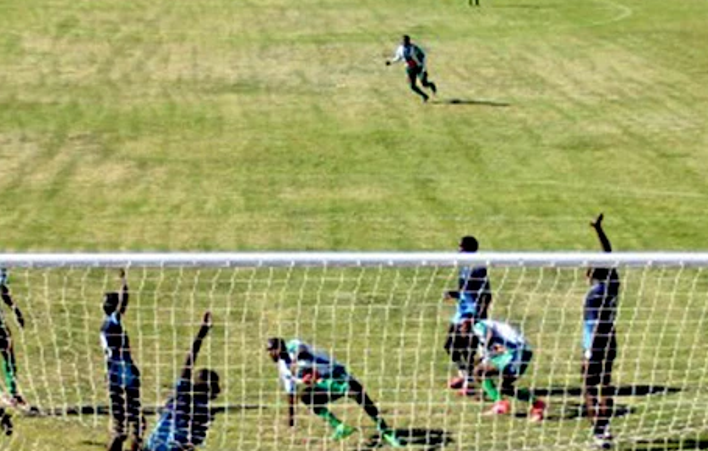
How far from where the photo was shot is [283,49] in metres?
46.7

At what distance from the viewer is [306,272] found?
25444mm

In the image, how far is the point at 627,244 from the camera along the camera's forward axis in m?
28.9

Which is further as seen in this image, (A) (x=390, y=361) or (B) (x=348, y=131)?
(B) (x=348, y=131)

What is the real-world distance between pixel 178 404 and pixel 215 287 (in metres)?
8.38

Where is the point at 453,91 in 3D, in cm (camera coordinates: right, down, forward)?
(219, -297, 4180)

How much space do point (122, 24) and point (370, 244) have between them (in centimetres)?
2234

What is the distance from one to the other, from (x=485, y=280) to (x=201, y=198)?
13.1m

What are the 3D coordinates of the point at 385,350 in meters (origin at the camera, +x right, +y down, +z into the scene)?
(0.38, 1.47, 22.07)

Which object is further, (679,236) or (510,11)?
(510,11)

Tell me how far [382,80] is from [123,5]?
12379 millimetres

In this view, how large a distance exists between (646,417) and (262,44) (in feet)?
93.8

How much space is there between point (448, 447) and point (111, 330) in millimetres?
3644

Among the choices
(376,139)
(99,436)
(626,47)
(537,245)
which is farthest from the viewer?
(626,47)

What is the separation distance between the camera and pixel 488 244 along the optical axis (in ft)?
95.1

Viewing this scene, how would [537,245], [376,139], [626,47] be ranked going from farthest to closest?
[626,47] > [376,139] > [537,245]

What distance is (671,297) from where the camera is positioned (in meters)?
24.2

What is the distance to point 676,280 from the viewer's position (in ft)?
82.7

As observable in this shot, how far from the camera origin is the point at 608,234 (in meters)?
29.7

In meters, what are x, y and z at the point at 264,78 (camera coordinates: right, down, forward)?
(-2.06, -3.36, 43.26)

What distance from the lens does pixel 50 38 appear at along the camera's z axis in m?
48.1

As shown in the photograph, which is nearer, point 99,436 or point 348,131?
point 99,436

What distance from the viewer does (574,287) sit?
25.3 m
